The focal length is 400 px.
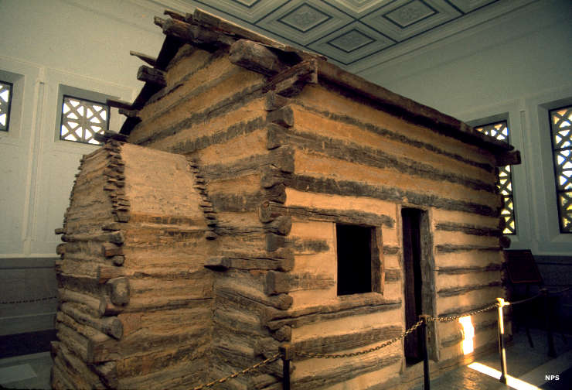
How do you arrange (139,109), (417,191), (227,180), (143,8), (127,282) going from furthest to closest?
1. (143,8)
2. (139,109)
3. (417,191)
4. (227,180)
5. (127,282)

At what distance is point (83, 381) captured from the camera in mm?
4250

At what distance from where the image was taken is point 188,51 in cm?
616

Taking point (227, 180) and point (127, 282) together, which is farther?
point (227, 180)

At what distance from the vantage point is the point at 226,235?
4.83m

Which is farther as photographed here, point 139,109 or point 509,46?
point 509,46

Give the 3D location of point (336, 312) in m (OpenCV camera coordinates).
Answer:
(0.59, 1.37, 4.64)

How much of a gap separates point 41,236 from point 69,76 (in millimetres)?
3260

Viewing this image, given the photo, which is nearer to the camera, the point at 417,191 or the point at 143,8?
the point at 417,191

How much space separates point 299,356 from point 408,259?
2.72m

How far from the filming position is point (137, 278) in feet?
13.8

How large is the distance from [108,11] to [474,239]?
8.88 metres

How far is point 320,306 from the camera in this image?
14.6 ft

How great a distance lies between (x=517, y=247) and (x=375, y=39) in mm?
6761

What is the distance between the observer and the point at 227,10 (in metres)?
10.2

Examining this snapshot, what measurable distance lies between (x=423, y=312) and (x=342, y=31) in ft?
26.7

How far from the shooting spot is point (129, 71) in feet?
29.5

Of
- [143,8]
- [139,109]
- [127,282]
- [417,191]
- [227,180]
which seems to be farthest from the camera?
[143,8]

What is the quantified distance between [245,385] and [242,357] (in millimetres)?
288

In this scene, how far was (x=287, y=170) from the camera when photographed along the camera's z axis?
4.28 meters

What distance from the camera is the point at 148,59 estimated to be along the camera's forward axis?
672 cm

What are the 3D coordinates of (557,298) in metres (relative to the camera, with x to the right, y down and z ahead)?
(5.63, 2.14, 8.23)

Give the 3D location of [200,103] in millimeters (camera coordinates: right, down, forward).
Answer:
(-1239, -1329, 5762)
